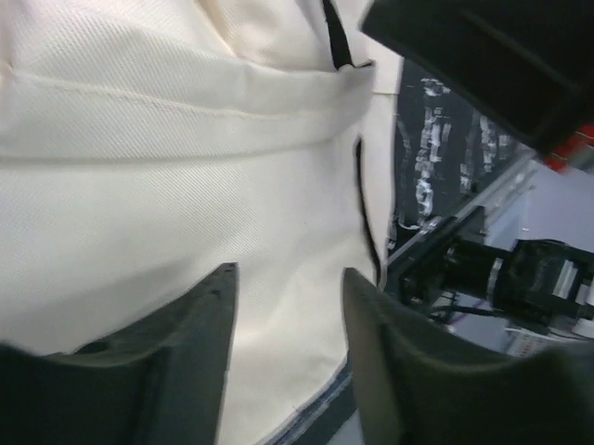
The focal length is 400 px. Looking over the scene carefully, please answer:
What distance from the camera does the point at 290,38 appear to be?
17.2cm

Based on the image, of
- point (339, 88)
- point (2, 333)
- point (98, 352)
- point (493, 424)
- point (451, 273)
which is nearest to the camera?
point (493, 424)

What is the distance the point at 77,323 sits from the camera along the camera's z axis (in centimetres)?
14.4

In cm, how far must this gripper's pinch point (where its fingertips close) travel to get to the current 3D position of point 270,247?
6.2

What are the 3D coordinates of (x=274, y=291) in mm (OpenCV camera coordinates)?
(-13, 39, 225)

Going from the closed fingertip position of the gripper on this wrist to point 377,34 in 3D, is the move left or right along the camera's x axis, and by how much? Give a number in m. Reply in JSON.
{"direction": "right", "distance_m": 0.035}

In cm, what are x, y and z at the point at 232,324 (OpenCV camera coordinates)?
(-2.2, 3.5, 13.8)

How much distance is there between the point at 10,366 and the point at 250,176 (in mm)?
150

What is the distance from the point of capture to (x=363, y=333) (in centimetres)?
10.4

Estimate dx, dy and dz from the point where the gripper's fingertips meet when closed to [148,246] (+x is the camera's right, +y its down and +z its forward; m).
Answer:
(-0.054, -0.010, 0.007)

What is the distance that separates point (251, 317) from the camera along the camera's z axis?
8.50 inches

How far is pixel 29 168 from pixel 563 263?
426 millimetres

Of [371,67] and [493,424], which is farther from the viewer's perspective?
[371,67]

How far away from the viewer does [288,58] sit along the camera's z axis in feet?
0.582

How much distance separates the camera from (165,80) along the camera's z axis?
134 millimetres

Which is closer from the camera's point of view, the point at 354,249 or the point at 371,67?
the point at 371,67

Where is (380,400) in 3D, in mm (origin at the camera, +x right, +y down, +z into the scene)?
(18, 38, 85)

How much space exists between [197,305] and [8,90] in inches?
2.95

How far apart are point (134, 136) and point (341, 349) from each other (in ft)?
0.710

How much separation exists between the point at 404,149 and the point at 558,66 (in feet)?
0.792

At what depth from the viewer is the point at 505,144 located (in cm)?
55.4

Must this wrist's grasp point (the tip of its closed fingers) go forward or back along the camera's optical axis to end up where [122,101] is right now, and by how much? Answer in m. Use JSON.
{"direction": "back", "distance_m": 0.019}

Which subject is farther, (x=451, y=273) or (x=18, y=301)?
(x=451, y=273)

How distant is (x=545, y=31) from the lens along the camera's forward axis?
0.132 meters

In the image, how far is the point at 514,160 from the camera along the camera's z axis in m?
0.592

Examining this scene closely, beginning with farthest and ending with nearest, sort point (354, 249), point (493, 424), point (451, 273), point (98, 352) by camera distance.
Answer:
point (451, 273), point (354, 249), point (98, 352), point (493, 424)

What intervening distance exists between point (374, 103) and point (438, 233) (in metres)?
0.224
